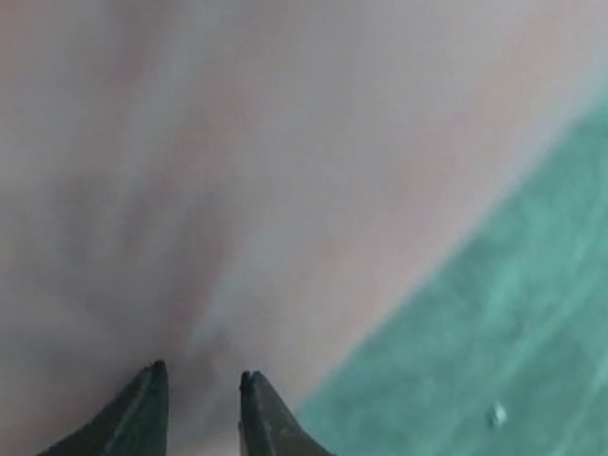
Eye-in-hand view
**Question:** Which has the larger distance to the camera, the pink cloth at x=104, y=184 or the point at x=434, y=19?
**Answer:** The more distant is the point at x=434, y=19.

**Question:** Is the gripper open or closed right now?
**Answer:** The gripper is open, with a gap between its two dark fingertips.

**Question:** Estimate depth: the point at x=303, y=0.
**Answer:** 14.1cm.

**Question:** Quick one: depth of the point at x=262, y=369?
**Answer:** Depth: 16.8cm.

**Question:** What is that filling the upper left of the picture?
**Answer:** It's a blurry, pale pinkish-grey surface with soft folds, which looks like fabric.

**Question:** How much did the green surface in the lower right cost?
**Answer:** I can't tell what it cost from a photo.

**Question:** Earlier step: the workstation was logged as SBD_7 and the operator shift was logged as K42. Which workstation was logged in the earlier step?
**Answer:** The workstation was logged as SBD_7.

